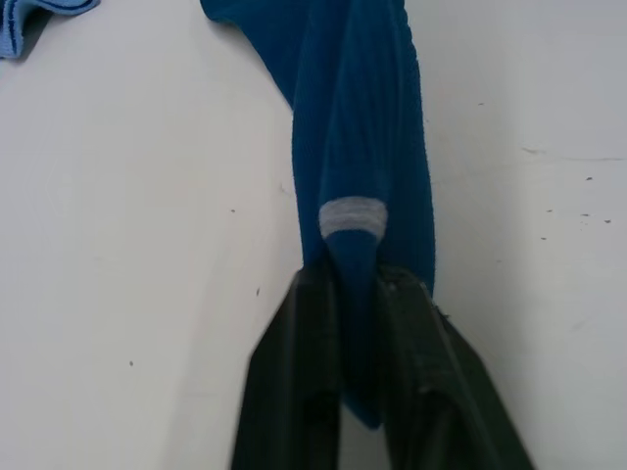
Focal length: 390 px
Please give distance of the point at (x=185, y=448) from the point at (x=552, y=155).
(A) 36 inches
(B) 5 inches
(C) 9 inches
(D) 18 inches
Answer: (B)
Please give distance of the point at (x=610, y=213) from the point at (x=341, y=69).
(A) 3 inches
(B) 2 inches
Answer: (A)
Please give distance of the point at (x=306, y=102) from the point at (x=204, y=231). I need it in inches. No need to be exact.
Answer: 2 inches
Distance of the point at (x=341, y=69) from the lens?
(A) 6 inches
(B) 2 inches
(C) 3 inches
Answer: (C)
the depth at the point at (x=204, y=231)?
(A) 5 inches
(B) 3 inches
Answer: (A)
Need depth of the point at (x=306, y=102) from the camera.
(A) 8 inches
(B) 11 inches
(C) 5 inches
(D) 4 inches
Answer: (D)
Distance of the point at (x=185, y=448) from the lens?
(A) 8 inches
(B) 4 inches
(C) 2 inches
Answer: (B)
